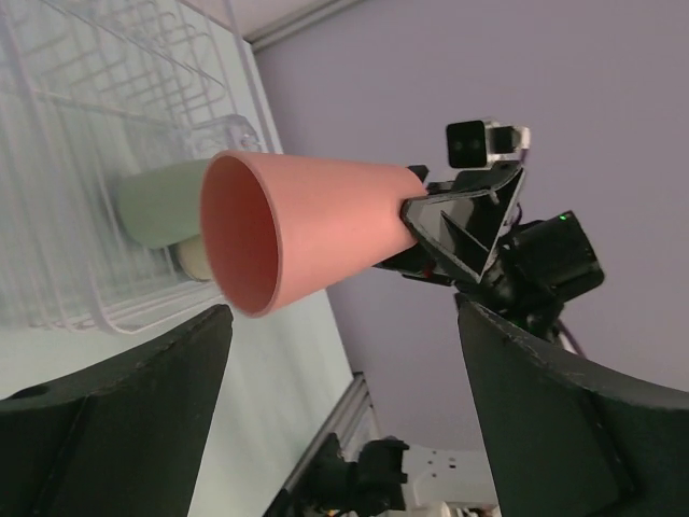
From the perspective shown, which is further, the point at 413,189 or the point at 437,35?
the point at 437,35

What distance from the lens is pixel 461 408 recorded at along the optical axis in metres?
0.871

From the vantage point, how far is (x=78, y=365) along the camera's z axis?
343 millimetres

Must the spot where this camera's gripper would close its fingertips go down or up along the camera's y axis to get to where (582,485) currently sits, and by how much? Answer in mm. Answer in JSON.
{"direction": "down", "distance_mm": 21}

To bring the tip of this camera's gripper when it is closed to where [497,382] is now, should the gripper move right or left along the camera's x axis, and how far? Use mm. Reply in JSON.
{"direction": "right", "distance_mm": 42}

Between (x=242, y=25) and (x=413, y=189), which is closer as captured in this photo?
(x=413, y=189)

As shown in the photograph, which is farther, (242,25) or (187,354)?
(242,25)

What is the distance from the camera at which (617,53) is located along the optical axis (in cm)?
67.6

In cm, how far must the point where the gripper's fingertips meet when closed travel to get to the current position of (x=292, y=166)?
9.1

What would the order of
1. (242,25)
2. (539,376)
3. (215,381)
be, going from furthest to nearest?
(242,25) > (215,381) > (539,376)

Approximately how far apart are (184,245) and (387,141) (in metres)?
0.491

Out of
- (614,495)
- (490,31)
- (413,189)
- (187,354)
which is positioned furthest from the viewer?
(490,31)

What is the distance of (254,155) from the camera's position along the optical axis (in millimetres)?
202

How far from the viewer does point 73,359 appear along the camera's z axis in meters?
0.341

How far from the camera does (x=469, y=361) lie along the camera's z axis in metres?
0.137

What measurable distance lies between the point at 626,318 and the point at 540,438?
31.68 inches

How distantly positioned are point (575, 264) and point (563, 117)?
1.572 feet

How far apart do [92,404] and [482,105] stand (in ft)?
2.630

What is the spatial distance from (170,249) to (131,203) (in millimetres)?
89

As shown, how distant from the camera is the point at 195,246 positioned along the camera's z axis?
0.454m

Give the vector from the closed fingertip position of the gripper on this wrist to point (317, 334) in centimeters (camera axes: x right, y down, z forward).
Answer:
(-5.5, 11.5, 62.3)

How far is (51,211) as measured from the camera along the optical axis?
1.159ft

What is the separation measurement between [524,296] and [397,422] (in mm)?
626

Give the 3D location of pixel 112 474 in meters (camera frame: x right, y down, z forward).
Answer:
(-0.043, 0.039, 0.076)

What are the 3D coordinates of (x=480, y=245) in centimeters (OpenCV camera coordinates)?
(9.3, -1.2, 29.5)

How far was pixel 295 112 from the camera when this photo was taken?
857mm

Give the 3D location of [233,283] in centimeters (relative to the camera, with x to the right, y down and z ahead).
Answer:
(-6.6, 1.3, 24.1)
